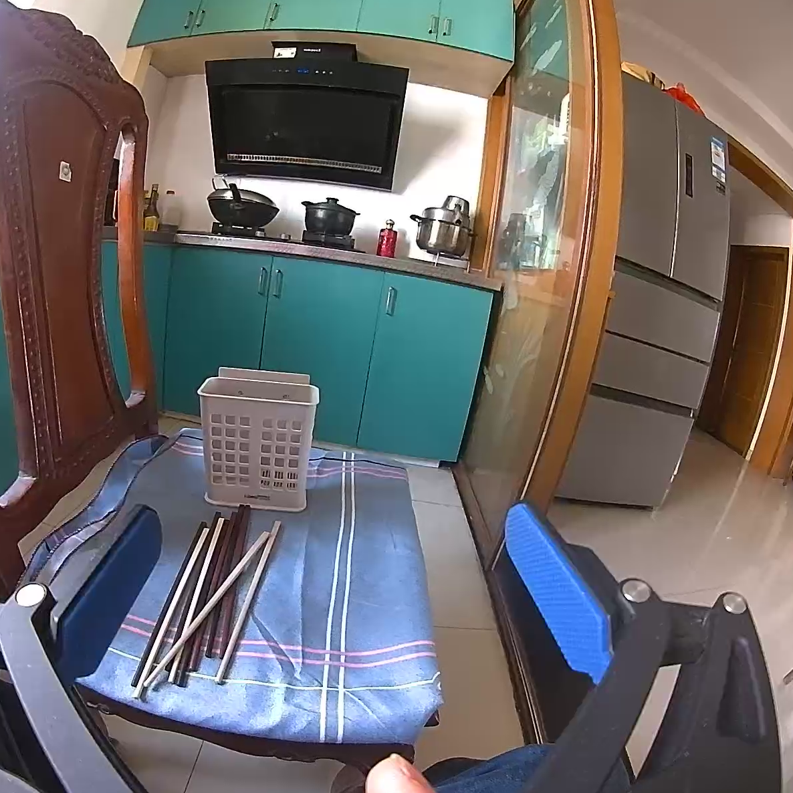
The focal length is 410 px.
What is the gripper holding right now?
Nothing
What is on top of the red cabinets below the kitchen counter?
The cabinets below the counter are teal green, not red, and the countertop above them holds pots and bottles.
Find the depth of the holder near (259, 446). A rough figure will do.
About 50 centimetres.
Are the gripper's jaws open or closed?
The gripper is open, with its two blue pads spread wide apart.
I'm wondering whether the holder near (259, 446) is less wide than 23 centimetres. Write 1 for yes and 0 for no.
1
